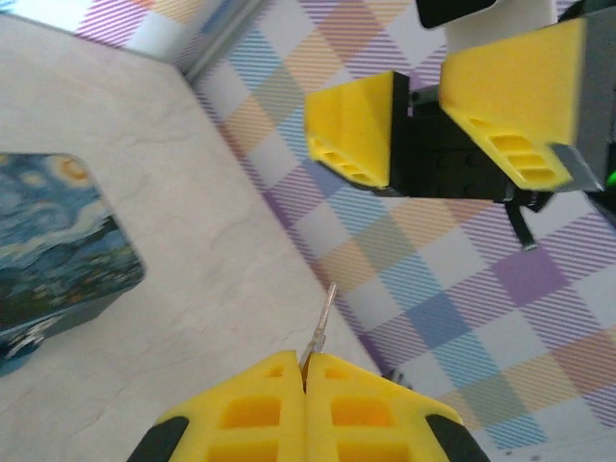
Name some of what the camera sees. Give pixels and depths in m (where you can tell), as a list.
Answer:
- box [53, 241]: 0.268 m
- small silver key [321, 327]

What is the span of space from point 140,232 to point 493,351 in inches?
24.43

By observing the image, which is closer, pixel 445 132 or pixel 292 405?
pixel 292 405

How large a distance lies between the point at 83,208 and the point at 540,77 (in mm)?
315

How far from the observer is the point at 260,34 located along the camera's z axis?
28.87 inches

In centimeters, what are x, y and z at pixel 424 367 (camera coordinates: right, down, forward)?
(23.7, 26.2, 73.0)

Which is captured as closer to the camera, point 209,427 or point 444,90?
point 209,427

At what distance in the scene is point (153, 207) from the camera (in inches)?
18.71

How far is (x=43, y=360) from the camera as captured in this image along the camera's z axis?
290mm

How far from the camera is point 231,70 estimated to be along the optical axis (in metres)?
0.771

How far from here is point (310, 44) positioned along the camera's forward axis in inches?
27.61

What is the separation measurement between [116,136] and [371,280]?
0.502 metres

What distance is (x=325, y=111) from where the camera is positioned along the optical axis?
0.163 m

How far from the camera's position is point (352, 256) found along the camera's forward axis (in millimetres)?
745

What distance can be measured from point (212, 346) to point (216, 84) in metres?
0.575

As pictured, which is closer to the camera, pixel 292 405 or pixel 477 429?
pixel 292 405

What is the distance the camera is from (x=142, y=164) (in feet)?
1.658

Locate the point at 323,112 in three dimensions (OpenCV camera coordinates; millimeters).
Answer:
(9, -52, 162)
